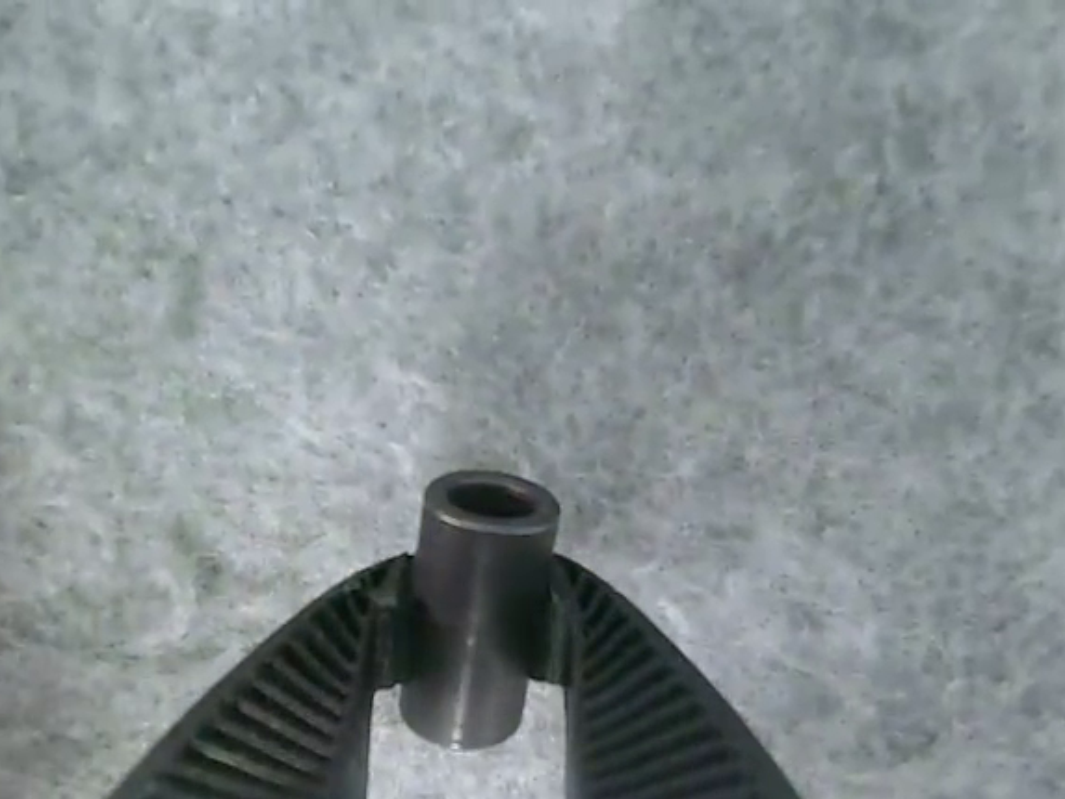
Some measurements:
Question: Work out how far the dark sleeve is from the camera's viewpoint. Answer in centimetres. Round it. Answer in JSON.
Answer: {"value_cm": 11}

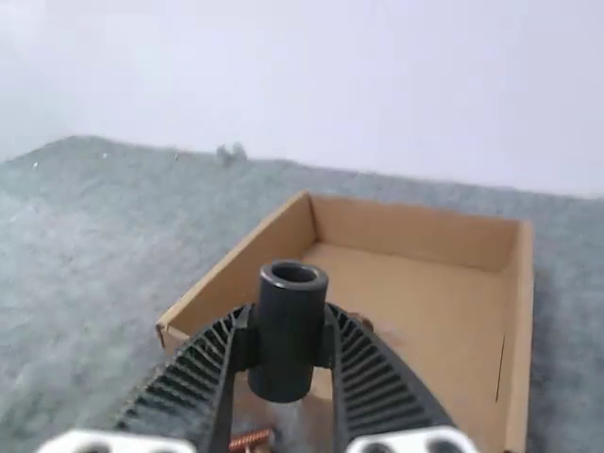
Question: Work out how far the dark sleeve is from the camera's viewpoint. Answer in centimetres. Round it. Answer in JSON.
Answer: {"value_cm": 11}

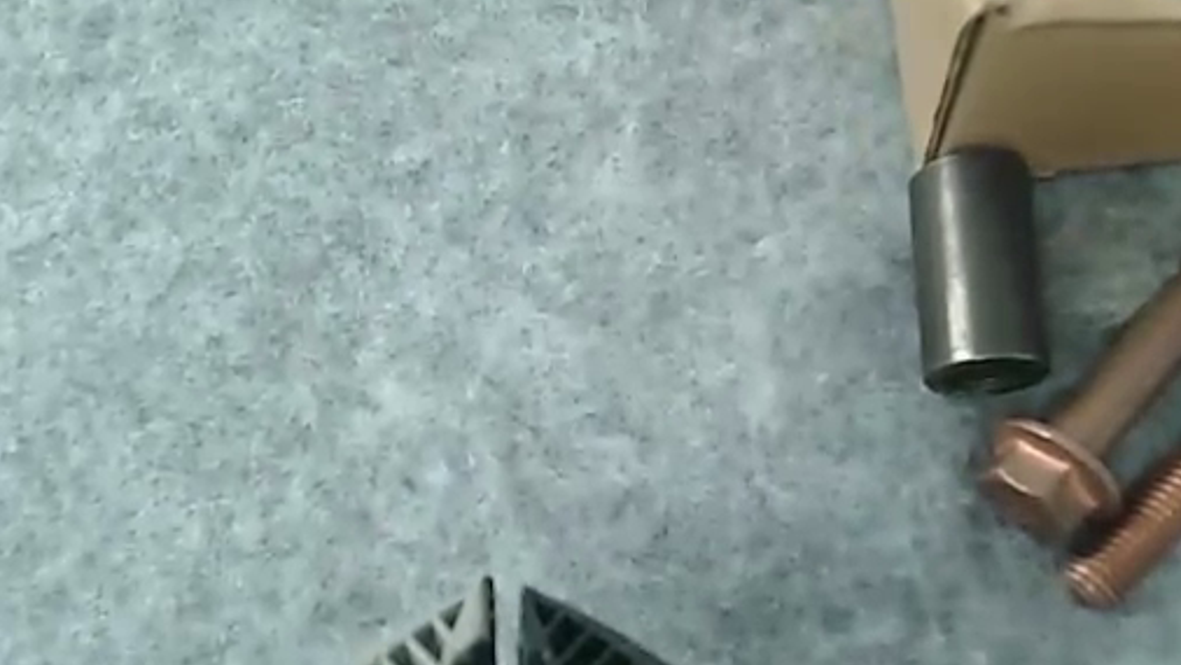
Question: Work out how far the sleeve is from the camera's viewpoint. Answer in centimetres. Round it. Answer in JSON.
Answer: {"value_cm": 15}

